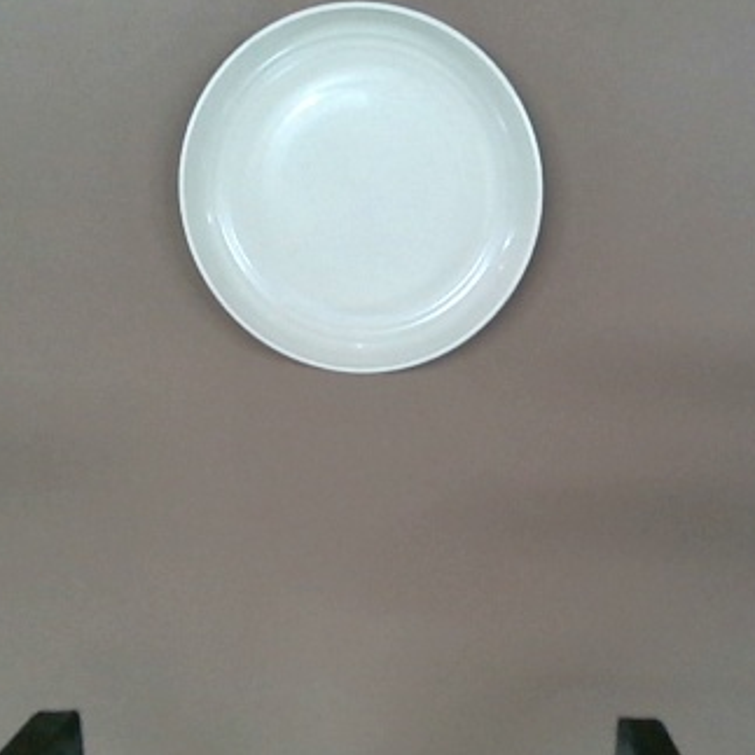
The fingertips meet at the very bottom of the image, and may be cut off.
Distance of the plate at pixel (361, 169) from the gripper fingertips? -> 39.7 cm
